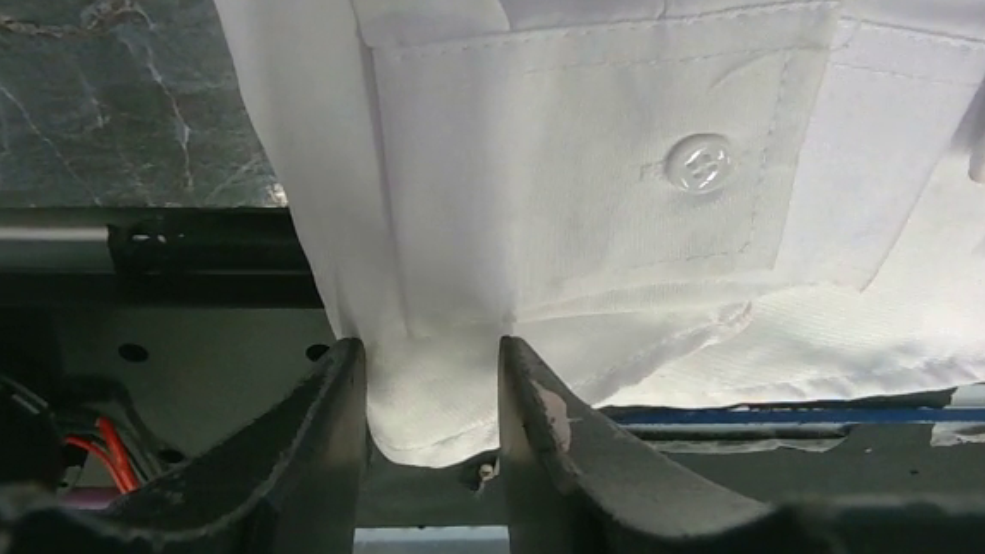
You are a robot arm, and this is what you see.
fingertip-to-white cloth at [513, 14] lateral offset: 0.5 in right
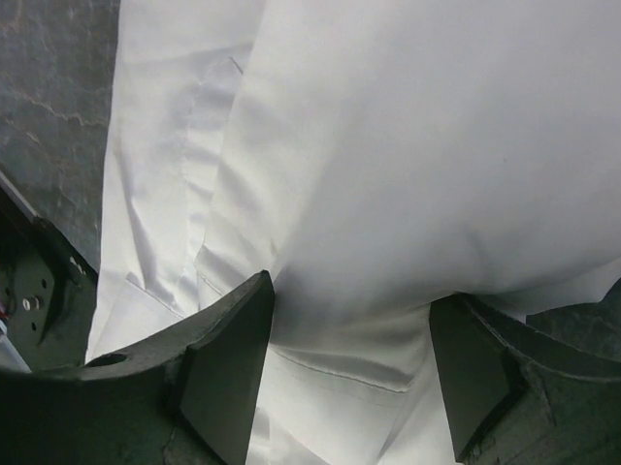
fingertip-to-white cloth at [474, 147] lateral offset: 1.4 in right
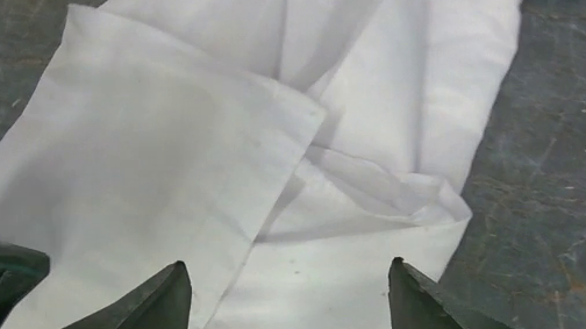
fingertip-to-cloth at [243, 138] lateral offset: 1.0 in left
